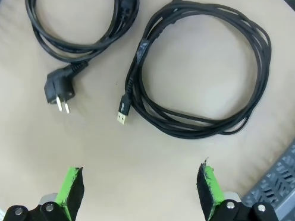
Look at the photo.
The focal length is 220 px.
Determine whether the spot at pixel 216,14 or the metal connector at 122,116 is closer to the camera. the spot at pixel 216,14
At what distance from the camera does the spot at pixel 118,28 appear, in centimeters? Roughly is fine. 24 centimeters
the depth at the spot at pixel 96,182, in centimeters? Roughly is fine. 30 centimeters
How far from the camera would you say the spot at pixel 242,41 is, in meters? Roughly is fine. 0.24 meters
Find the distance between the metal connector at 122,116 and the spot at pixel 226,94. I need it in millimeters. 129 millimeters
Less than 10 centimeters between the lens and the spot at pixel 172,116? nope
